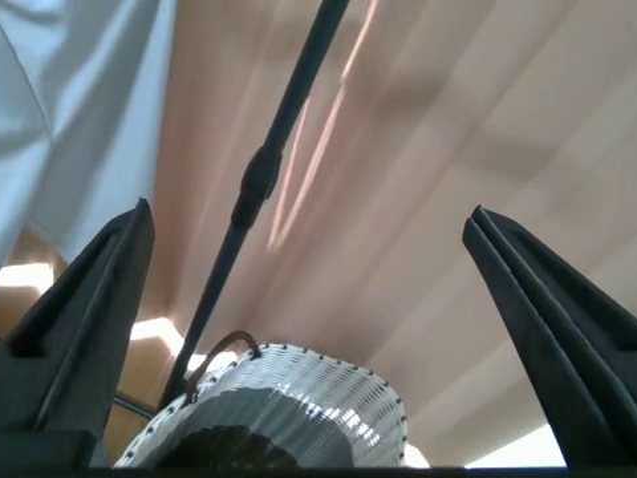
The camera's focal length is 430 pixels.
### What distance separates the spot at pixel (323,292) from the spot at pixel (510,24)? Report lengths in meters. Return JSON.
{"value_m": 0.536}

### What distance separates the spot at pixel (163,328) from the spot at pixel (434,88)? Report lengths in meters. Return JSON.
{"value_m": 0.826}

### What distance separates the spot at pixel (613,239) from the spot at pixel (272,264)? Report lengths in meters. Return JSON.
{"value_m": 0.542}

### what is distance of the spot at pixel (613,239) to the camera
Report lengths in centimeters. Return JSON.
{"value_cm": 64.9}

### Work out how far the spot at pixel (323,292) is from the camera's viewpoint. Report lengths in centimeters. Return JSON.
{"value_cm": 84.8}

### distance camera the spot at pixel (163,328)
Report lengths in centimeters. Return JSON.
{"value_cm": 103.6}

